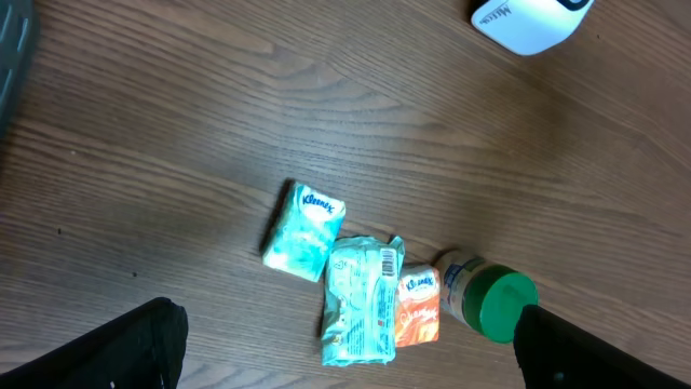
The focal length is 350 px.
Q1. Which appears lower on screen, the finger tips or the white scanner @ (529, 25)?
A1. The finger tips

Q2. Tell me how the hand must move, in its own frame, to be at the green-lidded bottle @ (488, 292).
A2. Right: 12.2 cm, then down: 13.5 cm, then forward: 16.2 cm

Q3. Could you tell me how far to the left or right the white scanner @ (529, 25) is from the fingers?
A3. Right: 17.5 cm

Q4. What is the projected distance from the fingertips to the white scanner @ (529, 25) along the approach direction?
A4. Roughly 29.9 cm

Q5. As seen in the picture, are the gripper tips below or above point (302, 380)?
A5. Above

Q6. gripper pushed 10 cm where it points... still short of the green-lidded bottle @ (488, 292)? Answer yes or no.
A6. Yes

